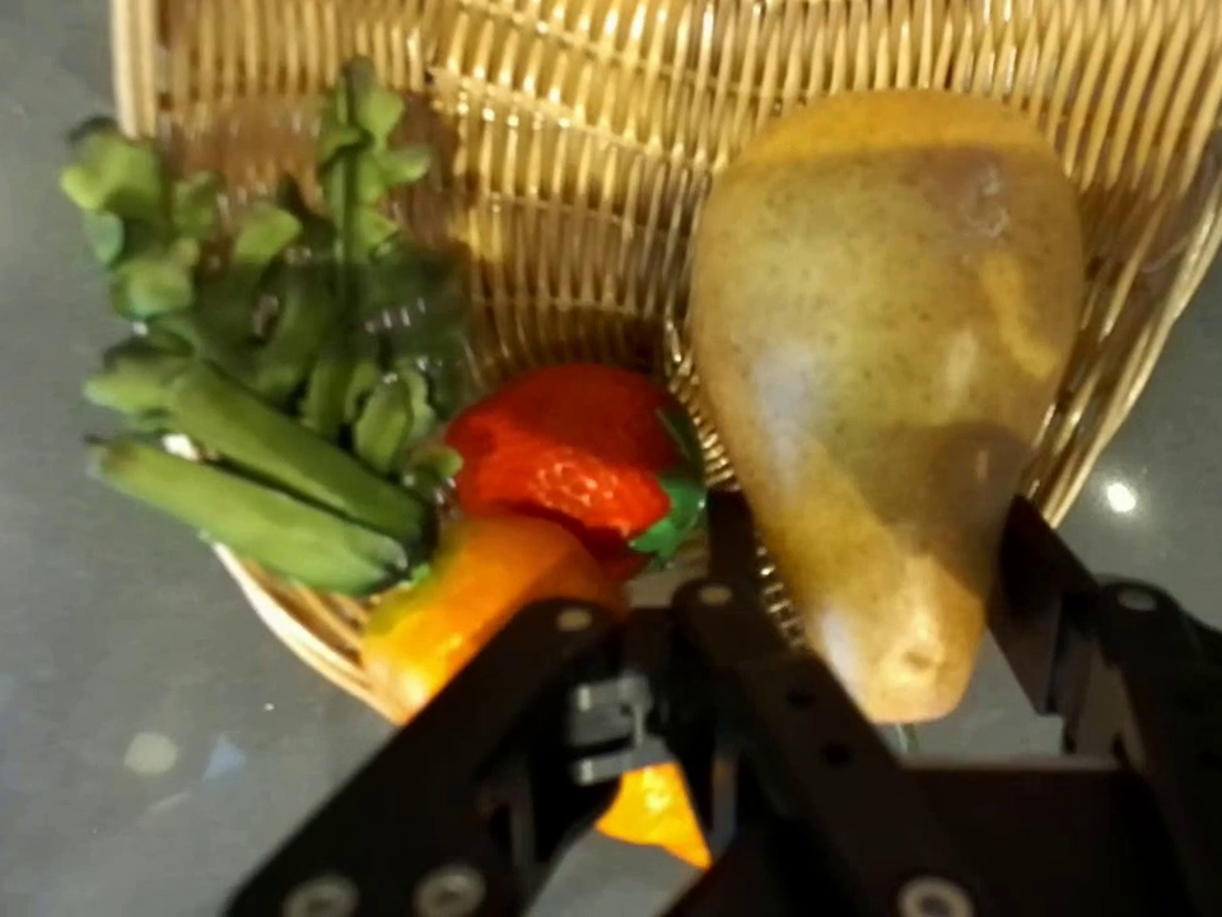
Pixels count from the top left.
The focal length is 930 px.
(1) Does the red fruit at pixel 570,446 appear to the left or to the right of the yellow-brown pear in the frame?
Solution: left
(2) If the robot picked up the carrot, which horizontal direction would it need to carry it to reach the yellow-brown pear?
Solution: right
(3) Is the width of the yellow-brown pear over 8 cm? Answer yes or no.
Solution: no
(4) If the yellow-brown pear were picked up and set down at the wicker basket at pixel 551,139, which way would it have moved across the image: left or right?
Solution: left
(5) If the yellow-brown pear were slid to the red fruit at pixel 570,446, which way would it move in the image, down or up?
Solution: down
